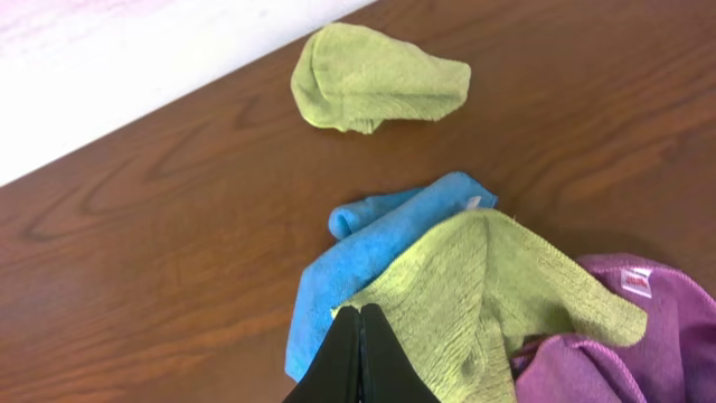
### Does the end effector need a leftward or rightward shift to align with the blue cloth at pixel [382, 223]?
Right

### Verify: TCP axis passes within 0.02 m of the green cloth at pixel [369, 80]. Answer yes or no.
No

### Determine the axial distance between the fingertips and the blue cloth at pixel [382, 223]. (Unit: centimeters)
20.2 cm

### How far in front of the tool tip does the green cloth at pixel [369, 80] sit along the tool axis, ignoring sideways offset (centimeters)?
32.2 cm

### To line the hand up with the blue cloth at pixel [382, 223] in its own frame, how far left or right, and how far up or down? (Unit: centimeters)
Right by 2.2 cm / down by 7.6 cm

